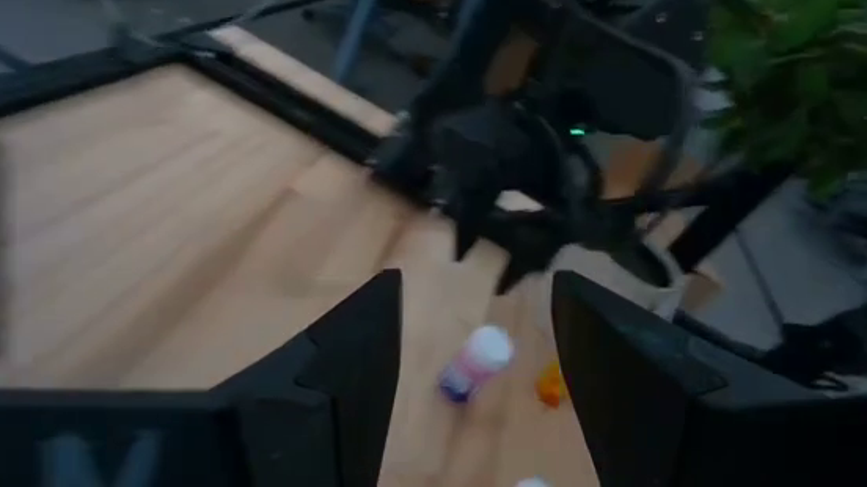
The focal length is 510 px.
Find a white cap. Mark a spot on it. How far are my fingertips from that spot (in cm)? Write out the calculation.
Where the fingertips would meet: pixel (484, 297), depth ≈ 11.0 cm
White cap: pixel (490, 347), depth ≈ 44.7 cm
Forward = object depth - fingertip depth = 44.7 - 11.0 = 33.7 cm
Right of the fingertips ≈ 3.7 cm
Down from the fingertips ≈ 10.3 cm
Straight-line distance = √(forward² + right² + down²) = √(33.7² + 3.7² + 10.3²) = 35.4 cm
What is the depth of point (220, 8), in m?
2.776
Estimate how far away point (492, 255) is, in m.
0.700
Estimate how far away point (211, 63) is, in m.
0.714
